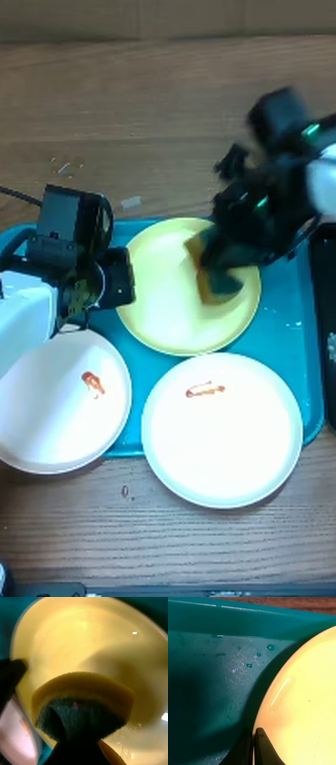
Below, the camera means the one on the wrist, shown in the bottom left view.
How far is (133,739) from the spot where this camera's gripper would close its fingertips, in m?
0.063

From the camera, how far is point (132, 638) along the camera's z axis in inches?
3.96

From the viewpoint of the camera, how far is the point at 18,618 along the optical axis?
0.566 feet

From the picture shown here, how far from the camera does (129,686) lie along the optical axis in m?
0.116

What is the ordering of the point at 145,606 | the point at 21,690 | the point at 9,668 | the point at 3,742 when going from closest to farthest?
the point at 145,606 < the point at 9,668 < the point at 21,690 < the point at 3,742

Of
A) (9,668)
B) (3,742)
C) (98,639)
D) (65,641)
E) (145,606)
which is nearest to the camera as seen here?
(145,606)

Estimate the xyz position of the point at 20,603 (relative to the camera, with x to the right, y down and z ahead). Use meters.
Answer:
(-0.070, -0.085, 0.162)

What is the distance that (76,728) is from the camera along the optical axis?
0.068 metres

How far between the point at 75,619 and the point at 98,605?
2.3 centimetres

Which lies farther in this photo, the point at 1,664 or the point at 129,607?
the point at 1,664

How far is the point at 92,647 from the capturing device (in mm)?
123

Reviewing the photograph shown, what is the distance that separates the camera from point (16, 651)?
0.174 metres

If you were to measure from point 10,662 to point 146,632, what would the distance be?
137 millimetres

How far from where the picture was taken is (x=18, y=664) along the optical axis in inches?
6.61

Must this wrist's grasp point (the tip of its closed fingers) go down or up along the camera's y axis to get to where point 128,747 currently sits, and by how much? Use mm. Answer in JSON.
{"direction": "down", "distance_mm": 26}

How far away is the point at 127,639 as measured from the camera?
103 millimetres

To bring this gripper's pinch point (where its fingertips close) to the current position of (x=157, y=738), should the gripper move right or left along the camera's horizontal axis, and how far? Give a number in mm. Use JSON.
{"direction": "right", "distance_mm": 62}

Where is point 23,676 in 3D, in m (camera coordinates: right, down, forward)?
(-0.080, -0.007, 0.196)

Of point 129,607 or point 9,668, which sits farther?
point 9,668

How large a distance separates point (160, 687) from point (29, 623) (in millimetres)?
135

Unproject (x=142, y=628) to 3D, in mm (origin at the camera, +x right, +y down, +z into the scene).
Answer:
(36, -33, 95)

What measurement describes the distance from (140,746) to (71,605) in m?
0.132

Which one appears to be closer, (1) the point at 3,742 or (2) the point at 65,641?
(2) the point at 65,641

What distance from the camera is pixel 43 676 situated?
177mm

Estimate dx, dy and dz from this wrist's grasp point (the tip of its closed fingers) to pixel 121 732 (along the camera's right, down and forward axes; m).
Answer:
(0.038, 0.012, 0.043)
